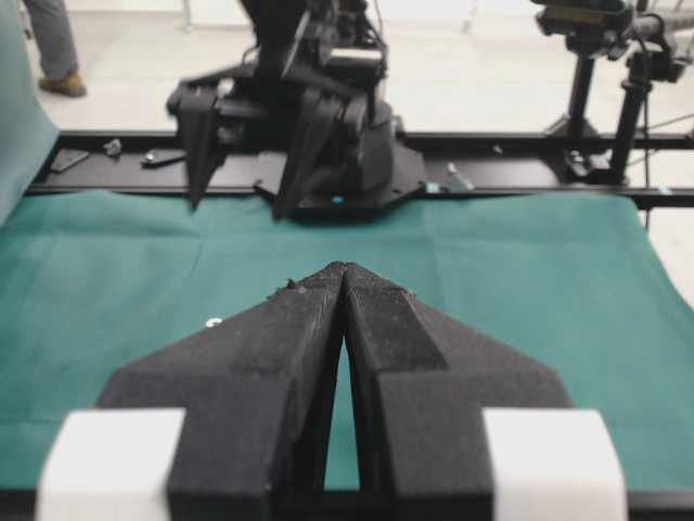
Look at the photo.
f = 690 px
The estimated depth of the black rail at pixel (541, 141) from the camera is 803 millimetres.
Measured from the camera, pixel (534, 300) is 560 millimetres away.
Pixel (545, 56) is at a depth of 3185 millimetres.
